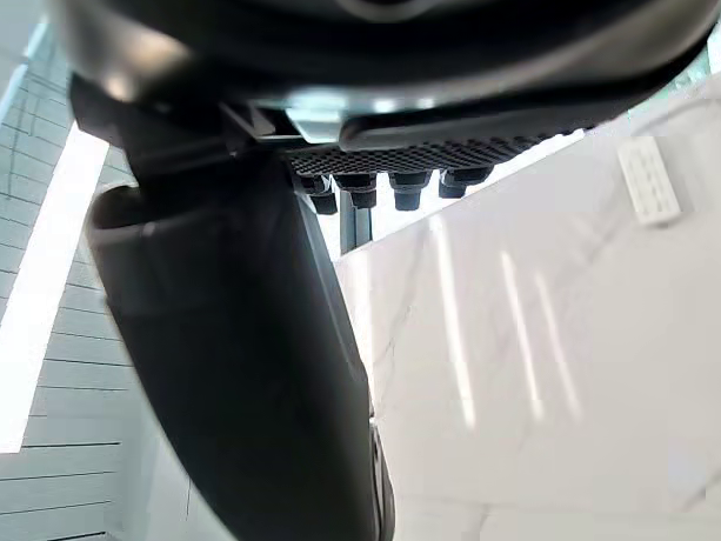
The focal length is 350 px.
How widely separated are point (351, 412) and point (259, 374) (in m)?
0.02

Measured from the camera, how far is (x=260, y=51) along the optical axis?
0.04m

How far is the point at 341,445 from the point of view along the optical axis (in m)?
0.07

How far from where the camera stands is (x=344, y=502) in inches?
2.66

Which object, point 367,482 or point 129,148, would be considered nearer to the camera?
point 129,148

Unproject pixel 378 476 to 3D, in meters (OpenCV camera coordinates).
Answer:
(0.004, 0.049, 0.084)

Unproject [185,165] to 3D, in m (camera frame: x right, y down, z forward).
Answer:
(-0.025, -0.015, 0.053)

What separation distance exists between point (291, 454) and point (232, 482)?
1.0 centimetres

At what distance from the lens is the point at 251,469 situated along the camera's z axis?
0.06 meters

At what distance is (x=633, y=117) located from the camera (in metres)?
0.80

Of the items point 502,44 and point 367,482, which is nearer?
point 502,44

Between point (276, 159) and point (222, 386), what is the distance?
0.04 m

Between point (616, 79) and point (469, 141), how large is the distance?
2.2cm

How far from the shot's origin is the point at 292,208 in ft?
0.20

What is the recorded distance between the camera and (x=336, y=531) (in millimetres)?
68

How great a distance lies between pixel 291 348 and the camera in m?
0.06

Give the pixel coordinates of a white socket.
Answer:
(649, 180)

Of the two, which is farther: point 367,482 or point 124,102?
point 367,482
